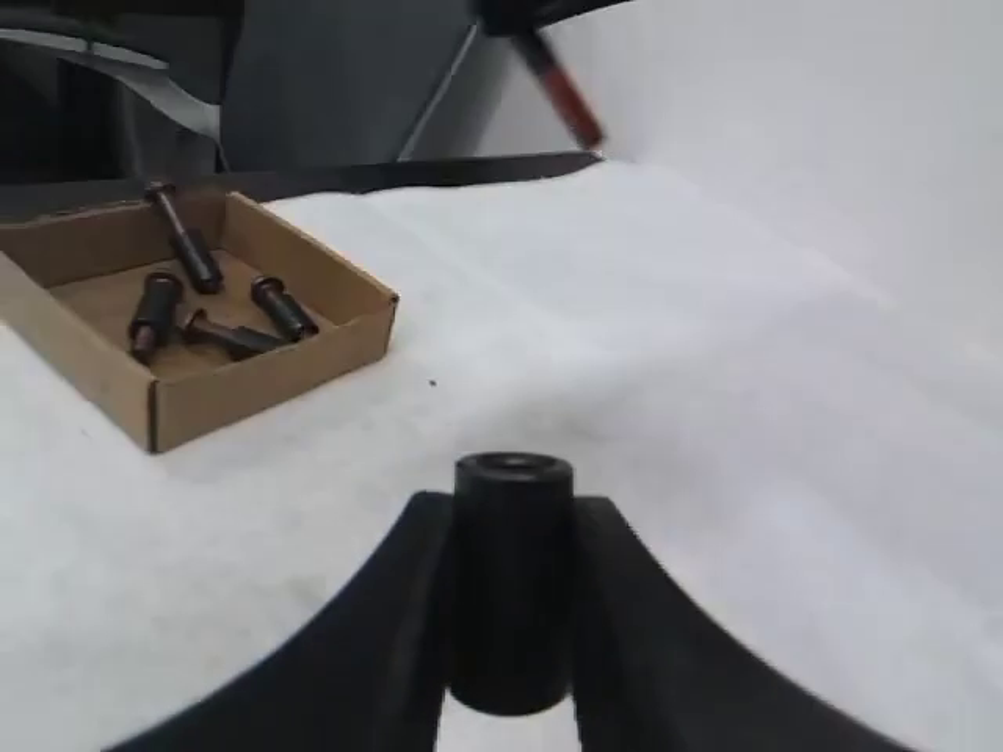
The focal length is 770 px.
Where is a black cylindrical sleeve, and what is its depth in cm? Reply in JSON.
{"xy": [511, 580], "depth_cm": 10.4}
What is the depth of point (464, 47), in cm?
91.9
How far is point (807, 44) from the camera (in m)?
0.74
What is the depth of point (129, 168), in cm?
199.2
